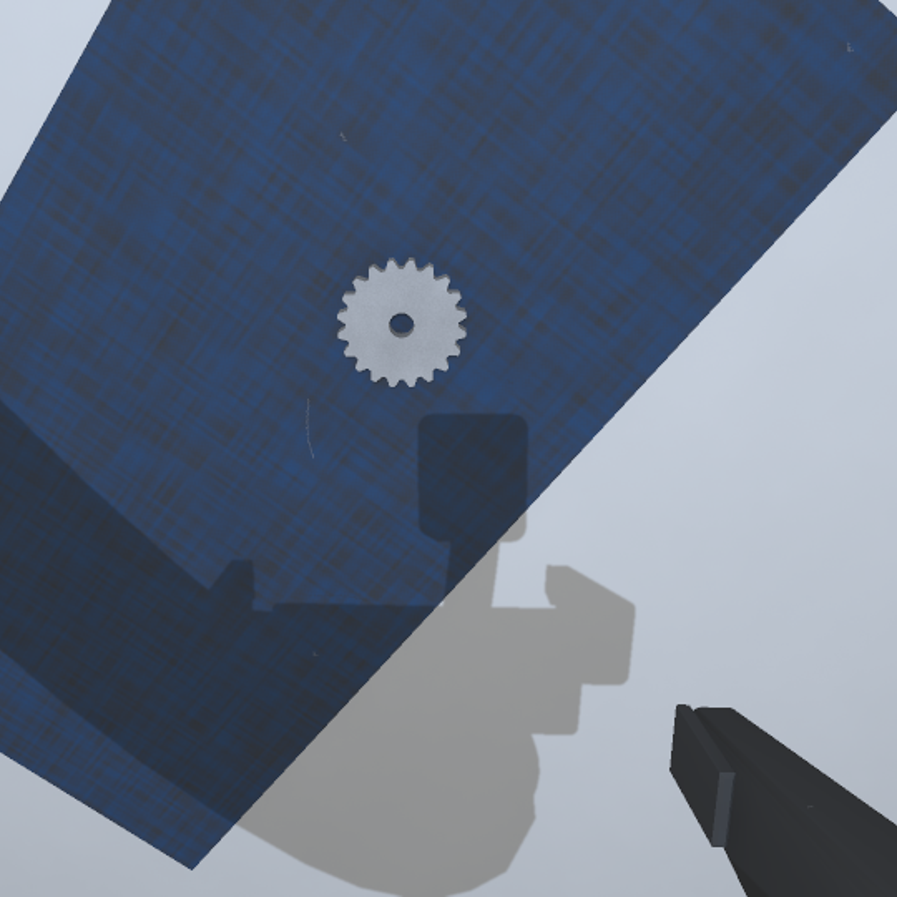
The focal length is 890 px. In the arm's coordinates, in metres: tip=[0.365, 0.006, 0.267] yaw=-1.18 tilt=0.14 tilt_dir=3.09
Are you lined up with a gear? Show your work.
Gear: at (414, 301)
Spot straight below the gripper: (385, 306)
Error right in the picture ≈ 0.012 m
Error up in the picture ≈ 0.003 m
Picture right, in the arm's axes = (cos(yaw), sin(yaw)) = (cos(-1.18), sin(-1.18)) = (0.381, -0.925)
Picture up, in the arm's axes = (-sin(yaw), cos(yaw)) = (0.925, 0.381)
Move = error right · picture right + error up · picture up = 0.012 · (0.381, -0.925) + 0.003 · (0.925, 0.381) = (0.007, -0.010) m
Goal = tip + move = (0.365, 0.006) + (0.007, -0.010) = (0.372, -0.004) m
Length of the move = √(0.007² + (-0.010)²) = 0.012 m
Lined up (within 0.02 m)? 0.012 < 0.02, so yes
